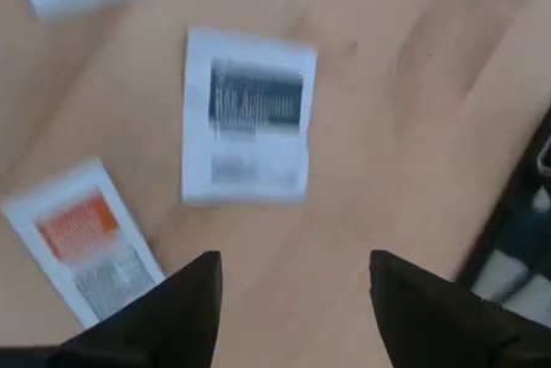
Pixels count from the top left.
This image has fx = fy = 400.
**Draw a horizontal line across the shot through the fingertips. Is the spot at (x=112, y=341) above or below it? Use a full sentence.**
In the shot, the spot at (x=112, y=341) is below the fingertips.

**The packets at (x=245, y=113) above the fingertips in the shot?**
Yes.

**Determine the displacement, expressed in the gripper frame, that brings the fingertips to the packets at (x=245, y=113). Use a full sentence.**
Expressed in the hand's own frame, the displacement to the packets at (x=245, y=113) is 17 mm to the left, 37 mm up and 49 mm forward.

